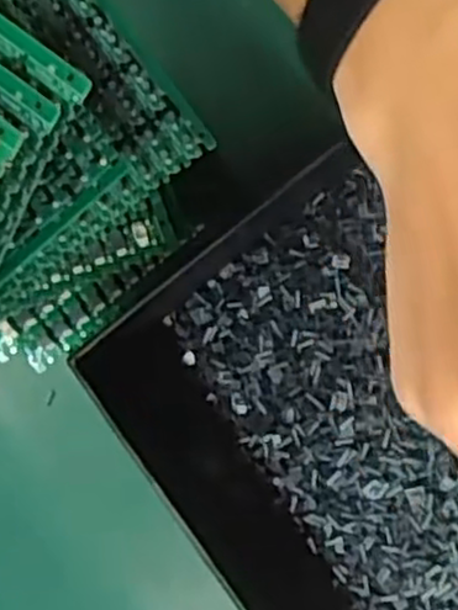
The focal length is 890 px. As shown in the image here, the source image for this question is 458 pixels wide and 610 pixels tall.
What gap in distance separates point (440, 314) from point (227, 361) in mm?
154

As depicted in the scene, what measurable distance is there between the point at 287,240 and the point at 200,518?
0.100 meters

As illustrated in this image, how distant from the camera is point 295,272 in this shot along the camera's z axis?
1.031 feet

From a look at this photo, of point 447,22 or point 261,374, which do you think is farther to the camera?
point 261,374

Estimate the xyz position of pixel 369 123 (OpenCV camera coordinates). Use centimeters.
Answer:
(3.2, -4.1, 19.8)

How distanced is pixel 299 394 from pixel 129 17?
180mm

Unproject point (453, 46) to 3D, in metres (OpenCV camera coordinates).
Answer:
(0.047, -0.054, 0.179)

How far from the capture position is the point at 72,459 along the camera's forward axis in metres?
0.367

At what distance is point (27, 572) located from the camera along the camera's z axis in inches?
14.95

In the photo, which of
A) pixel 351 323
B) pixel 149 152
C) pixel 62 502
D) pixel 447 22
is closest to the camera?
pixel 447 22

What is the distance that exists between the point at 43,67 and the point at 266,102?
0.182 m

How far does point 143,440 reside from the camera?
318 mm

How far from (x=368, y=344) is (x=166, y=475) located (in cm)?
8.3

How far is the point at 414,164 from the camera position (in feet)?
0.604

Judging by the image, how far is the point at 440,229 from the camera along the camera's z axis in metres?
0.170

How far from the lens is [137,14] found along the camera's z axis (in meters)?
0.374

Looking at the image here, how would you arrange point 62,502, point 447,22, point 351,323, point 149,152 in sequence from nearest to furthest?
point 447,22
point 149,152
point 351,323
point 62,502

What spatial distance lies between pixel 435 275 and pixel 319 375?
142 mm

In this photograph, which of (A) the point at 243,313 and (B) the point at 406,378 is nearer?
(B) the point at 406,378

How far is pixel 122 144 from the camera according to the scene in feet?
0.836

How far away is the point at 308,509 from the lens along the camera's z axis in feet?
1.021

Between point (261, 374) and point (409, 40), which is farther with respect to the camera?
point (261, 374)

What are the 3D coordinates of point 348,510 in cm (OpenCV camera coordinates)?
(4.0, 6.7, 30.6)
